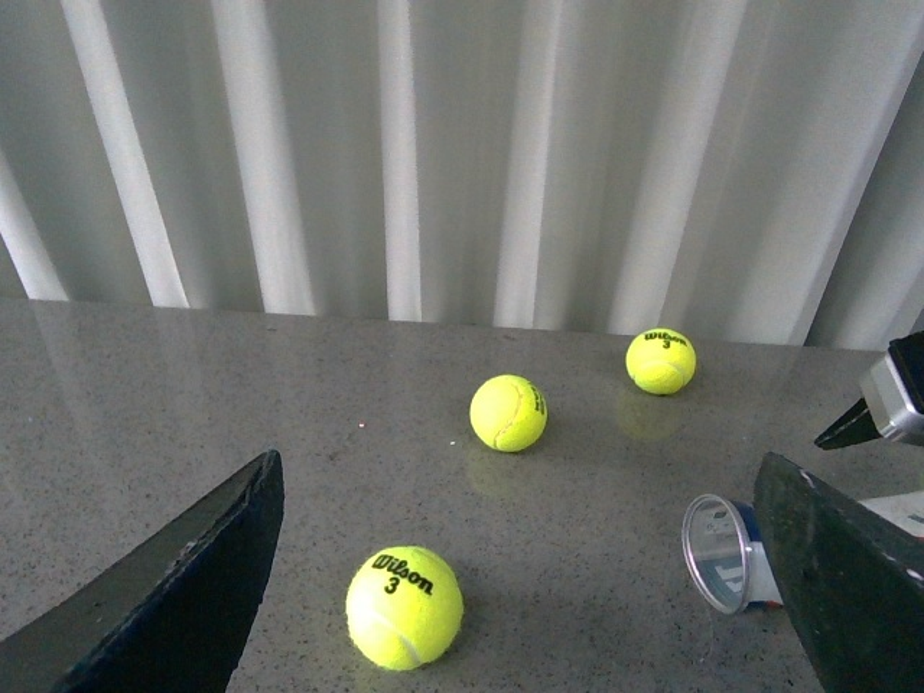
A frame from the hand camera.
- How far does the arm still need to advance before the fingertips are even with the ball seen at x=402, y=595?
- 130 mm
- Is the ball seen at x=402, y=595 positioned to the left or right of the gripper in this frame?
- left
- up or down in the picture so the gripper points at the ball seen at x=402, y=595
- down
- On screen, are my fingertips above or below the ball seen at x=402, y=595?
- above
